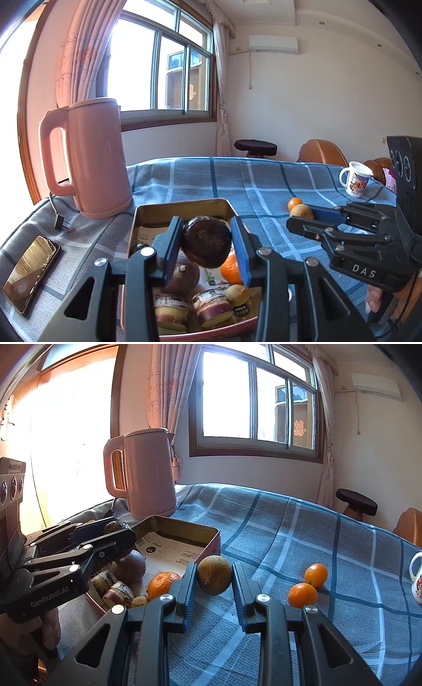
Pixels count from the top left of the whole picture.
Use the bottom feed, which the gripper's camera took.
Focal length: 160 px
How far back from the lens is pixel (249, 396)? Answer in a sentence.

Pixel (249, 396) lies at roughly 1116 mm from the camera.

How far back from the lens is pixel (88, 604)? Answer in a sentence.

Pixel (88, 604) lies at roughly 159 mm from the camera.

How far back from the lens is the brown-green round fruit seen at (214, 575)? Answer in a sentence.

The brown-green round fruit seen at (214, 575) lies at roughly 105 mm from the camera.

How far back from the lens is the blue plaid cloth seen at (329, 544)? Answer in a sentence.

The blue plaid cloth seen at (329, 544) lies at roughly 267 mm from the camera.

